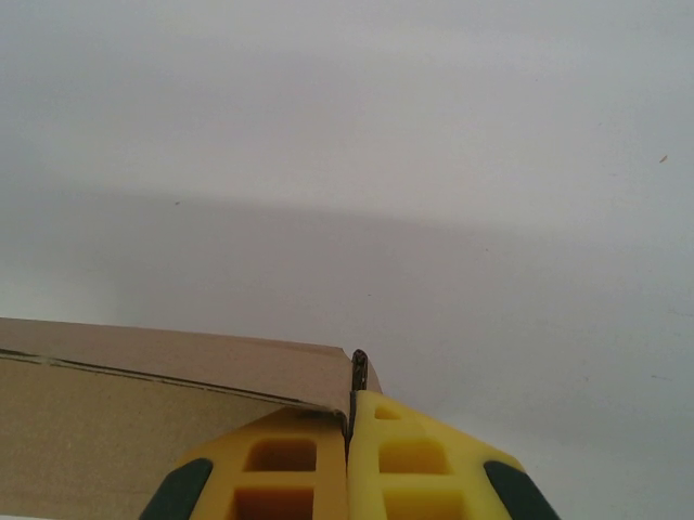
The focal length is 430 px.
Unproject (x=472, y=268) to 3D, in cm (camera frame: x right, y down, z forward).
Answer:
(6.4, 0.5, 22.1)

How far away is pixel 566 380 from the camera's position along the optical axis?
19.4 centimetres

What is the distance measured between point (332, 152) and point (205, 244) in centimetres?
9.4

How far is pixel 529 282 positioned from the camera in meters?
0.214

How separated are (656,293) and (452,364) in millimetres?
105

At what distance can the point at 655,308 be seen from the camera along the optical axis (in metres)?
0.201

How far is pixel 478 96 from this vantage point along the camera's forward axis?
26.3 cm

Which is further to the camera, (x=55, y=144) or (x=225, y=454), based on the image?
(x=55, y=144)

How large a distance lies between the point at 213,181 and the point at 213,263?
0.056 meters

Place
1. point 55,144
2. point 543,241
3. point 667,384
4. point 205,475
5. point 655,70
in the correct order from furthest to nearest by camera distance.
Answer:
point 55,144
point 655,70
point 543,241
point 667,384
point 205,475

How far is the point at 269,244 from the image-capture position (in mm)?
241

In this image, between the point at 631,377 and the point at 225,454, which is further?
the point at 631,377

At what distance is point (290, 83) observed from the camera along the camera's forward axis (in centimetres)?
28.7

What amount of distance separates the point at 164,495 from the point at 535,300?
19.3 cm

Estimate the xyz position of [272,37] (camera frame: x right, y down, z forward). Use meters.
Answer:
(-0.056, -0.162, 0.307)

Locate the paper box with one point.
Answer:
[131, 434]

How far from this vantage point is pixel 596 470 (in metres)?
0.179

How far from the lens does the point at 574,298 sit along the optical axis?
8.18 inches
